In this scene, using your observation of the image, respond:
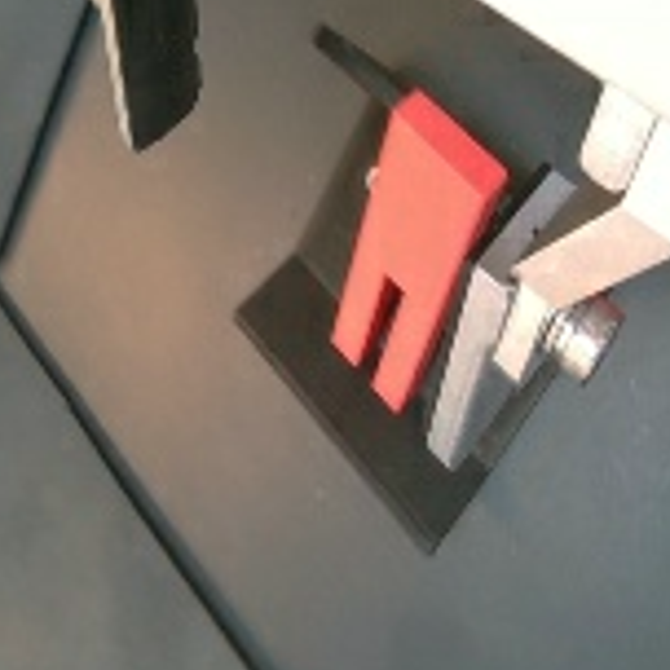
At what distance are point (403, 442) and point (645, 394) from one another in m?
0.096

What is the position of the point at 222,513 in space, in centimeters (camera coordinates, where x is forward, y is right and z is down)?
(37.1, -6.2, 7.4)

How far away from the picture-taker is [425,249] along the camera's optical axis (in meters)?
0.255

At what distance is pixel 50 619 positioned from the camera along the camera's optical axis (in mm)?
355

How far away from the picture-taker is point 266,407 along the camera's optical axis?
1.168ft

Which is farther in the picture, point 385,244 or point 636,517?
point 636,517

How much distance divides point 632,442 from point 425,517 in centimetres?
8.5

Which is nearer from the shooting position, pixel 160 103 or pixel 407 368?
pixel 160 103

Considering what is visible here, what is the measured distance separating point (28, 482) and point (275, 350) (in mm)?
178

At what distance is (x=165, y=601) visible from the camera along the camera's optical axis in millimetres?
366

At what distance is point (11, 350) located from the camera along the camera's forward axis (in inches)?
16.33

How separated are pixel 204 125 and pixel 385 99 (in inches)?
5.30

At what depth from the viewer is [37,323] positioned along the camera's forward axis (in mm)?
420

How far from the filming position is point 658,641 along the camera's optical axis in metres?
0.288

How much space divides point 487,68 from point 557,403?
0.110 meters

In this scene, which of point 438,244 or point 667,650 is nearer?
point 438,244

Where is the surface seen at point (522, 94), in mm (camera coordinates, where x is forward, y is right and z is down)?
(298, 77, -74)

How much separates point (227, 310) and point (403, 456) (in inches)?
4.62

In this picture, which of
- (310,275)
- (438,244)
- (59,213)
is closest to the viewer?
(438,244)

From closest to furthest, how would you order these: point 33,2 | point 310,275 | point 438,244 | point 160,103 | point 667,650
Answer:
point 160,103 → point 438,244 → point 667,650 → point 310,275 → point 33,2

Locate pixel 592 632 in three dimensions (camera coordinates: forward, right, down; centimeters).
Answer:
(29.7, 10.8, 9.4)

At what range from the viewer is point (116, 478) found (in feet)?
1.311

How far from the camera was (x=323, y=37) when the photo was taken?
254mm
